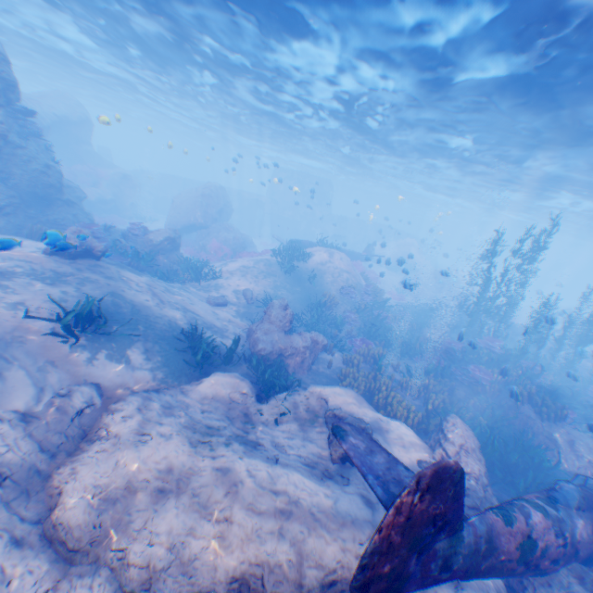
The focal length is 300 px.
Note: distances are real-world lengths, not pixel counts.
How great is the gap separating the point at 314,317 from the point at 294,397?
7.25 meters

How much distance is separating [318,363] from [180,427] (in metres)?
7.11

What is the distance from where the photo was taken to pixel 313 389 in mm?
9508

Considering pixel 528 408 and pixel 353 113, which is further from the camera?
pixel 353 113

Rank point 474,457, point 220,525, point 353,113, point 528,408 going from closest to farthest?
point 220,525 → point 474,457 → point 528,408 → point 353,113

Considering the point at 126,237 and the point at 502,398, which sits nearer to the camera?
the point at 502,398

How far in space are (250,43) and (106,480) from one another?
18.1 m

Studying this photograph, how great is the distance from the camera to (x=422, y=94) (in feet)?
48.2

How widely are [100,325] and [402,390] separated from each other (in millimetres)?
11057

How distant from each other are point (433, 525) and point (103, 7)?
23658 mm

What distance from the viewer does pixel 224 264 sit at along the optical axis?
19.0 m

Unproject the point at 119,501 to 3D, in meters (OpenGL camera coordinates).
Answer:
(-3.12, -3.61, -5.22)

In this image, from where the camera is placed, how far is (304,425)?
8320 mm

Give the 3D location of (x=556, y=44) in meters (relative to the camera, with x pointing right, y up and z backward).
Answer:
(8.09, 7.86, -9.23)

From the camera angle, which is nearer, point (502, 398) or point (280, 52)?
point (502, 398)

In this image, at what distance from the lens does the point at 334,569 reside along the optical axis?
506 cm

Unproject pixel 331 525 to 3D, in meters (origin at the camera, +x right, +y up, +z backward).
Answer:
(0.63, -4.17, -5.39)

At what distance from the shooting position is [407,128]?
19938 mm

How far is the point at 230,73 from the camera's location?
62.1 ft

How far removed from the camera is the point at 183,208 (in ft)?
86.8

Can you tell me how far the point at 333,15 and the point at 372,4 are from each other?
1687 mm

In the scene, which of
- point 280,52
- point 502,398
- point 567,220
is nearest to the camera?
point 502,398

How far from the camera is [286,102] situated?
21391mm
